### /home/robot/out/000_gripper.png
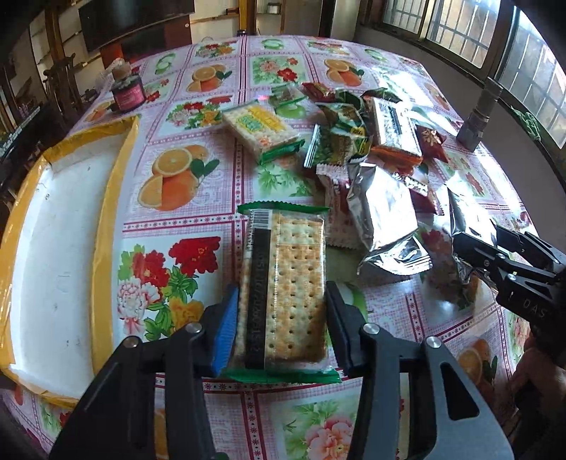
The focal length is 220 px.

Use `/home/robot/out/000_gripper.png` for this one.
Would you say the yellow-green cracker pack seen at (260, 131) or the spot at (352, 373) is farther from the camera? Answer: yellow-green cracker pack seen at (260, 131)
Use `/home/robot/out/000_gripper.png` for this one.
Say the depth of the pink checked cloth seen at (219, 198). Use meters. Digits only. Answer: 0.174
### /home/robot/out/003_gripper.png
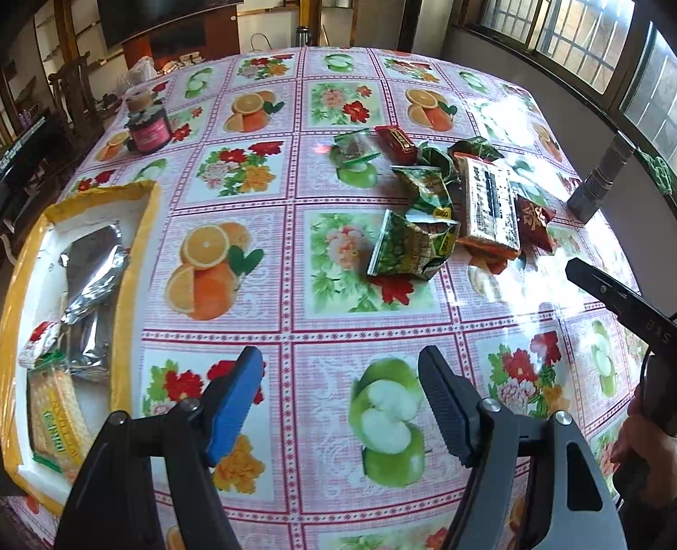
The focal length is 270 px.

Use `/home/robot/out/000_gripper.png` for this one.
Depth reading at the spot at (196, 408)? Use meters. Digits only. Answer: 0.042
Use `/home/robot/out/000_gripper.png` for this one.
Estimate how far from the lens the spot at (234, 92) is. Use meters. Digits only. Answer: 0.276
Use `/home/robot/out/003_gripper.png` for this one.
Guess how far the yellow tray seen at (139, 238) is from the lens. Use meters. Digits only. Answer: 0.163
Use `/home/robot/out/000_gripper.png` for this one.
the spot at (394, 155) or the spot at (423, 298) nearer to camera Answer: spot at (423, 298)
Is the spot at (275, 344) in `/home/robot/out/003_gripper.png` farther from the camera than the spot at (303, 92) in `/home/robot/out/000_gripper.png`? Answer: No.
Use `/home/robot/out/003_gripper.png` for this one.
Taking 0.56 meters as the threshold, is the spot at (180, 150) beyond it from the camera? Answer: No.
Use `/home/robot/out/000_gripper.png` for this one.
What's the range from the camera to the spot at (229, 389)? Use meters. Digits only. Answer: 0.104
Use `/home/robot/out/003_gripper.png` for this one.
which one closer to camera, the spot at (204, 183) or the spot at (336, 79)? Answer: spot at (204, 183)
